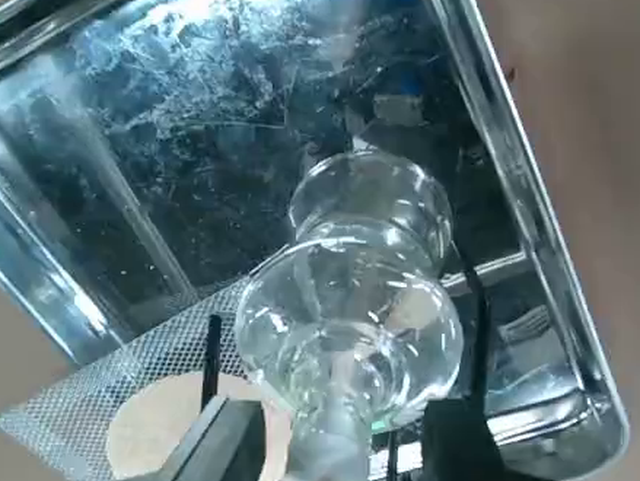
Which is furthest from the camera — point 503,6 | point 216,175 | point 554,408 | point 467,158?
point 554,408

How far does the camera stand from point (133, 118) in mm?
213

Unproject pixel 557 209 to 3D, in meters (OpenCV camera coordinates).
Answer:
(0.088, -0.012, 0.201)

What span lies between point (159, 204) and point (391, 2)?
117 millimetres

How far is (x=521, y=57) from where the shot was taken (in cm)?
17.9

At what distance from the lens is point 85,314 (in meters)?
0.255

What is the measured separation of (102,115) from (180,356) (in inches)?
4.01

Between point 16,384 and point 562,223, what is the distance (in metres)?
0.266

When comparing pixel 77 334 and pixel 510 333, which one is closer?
pixel 510 333

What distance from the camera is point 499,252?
21.3cm

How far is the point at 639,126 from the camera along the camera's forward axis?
182mm

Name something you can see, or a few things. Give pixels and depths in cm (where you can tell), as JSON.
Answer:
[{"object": "small clear glass burner", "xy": [350, 306]}, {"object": "ring stand", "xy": [480, 349]}, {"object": "tray", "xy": [524, 198], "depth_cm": 19.7}, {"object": "square grey mesh", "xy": [101, 403]}]

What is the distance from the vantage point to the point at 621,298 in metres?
0.214

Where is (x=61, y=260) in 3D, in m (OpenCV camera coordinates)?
(-0.107, 0.008, 0.248)

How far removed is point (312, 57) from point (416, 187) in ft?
0.186

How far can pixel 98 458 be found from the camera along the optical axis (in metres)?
0.263

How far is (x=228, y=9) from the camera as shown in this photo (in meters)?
0.188

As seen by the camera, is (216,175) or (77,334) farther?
(77,334)
